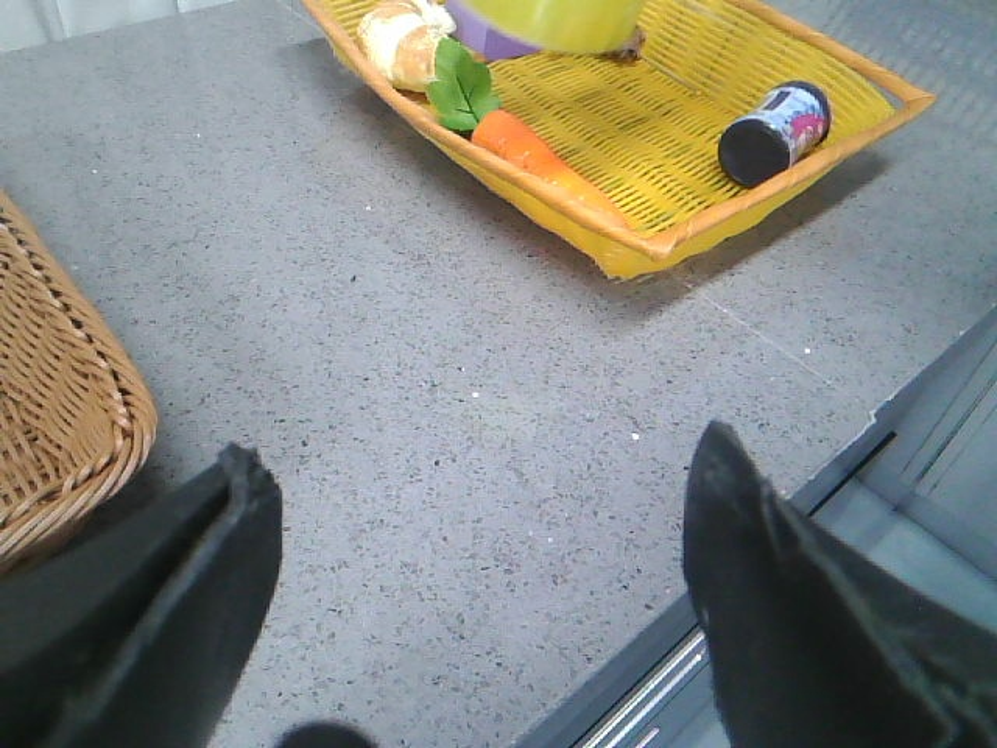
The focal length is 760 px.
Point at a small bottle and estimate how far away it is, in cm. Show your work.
Position in the image: (770, 139)
Edges: (726, 173), (824, 93)
Size in the image = √((824 − 726)² + (173 − 93)²) = 127 px
Actual size ≈ 8.4 cm
Depth = focal length × actual size ÷ size in the image = 760 × 8.4 ÷ 127 = 50.3 cm
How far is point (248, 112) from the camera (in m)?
0.56
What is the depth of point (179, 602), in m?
0.08
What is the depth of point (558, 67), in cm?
61.9
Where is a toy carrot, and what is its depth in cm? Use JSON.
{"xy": [465, 102], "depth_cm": 50.4}
